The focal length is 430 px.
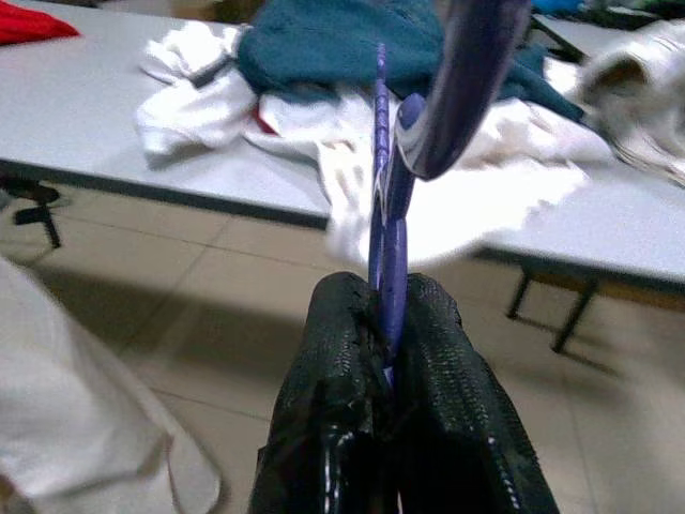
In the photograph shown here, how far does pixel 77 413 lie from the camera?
0.393 meters

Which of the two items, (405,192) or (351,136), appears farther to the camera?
(351,136)

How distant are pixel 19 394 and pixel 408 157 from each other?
16.63 inches

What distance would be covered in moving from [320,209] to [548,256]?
17.3cm

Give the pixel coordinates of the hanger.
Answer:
[397,182]

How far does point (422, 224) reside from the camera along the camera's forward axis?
308 millimetres

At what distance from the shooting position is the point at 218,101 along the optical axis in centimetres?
39.8

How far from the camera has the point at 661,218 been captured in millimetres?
361

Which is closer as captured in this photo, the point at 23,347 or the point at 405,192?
the point at 405,192

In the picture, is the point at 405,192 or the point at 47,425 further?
the point at 47,425

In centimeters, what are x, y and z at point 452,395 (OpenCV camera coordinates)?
(1.5, 1.9, 5.9)

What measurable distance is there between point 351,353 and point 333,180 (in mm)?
296

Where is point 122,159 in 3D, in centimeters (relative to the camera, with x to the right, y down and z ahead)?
(-19.9, -8.6, 39.5)

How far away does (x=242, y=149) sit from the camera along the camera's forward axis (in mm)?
419

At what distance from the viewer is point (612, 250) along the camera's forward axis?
1.053 ft

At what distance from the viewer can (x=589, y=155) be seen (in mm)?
425

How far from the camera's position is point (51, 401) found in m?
0.376

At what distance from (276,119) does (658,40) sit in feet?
1.133
